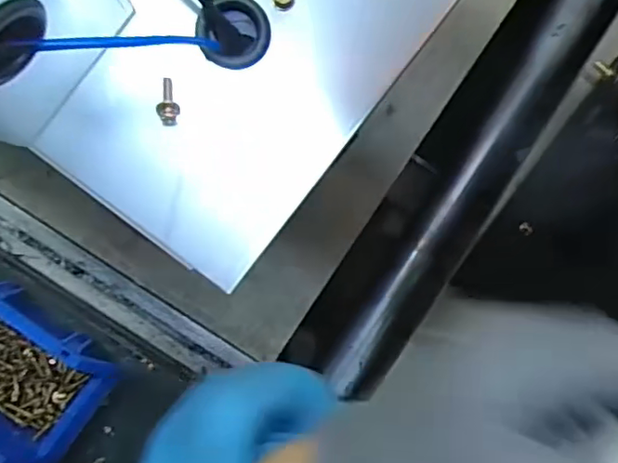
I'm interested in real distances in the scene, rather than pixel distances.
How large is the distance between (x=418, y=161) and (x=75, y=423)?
1.812 ft

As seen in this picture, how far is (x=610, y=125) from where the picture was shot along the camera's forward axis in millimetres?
495

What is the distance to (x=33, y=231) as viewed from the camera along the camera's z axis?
0.557 m

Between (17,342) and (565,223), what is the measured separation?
1.565ft

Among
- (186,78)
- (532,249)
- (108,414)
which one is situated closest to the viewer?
(186,78)

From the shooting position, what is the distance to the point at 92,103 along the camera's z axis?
0.799ft

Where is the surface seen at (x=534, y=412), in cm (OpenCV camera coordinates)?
(7.3, 5.8, 18.6)

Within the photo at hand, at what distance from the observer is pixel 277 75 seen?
1.055 ft

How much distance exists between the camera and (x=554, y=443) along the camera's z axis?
182 millimetres

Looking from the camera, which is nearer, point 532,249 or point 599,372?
point 599,372

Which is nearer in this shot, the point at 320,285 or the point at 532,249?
the point at 532,249

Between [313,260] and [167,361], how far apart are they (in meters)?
0.173

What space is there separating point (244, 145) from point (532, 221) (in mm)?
290

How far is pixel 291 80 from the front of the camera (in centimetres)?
32.4

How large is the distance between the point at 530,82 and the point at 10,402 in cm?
60.0

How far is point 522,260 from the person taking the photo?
19.12 inches

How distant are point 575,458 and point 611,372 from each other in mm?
29

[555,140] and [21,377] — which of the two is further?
[555,140]

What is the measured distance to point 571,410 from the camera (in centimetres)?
18.3

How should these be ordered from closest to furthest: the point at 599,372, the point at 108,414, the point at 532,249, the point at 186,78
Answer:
the point at 599,372
the point at 186,78
the point at 532,249
the point at 108,414

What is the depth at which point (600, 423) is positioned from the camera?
0.179 meters

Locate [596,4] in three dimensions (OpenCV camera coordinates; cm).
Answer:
(30.7, -24.3, 61.5)

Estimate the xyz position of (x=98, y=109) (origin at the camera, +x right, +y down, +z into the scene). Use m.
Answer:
(-0.091, -0.053, 0.247)
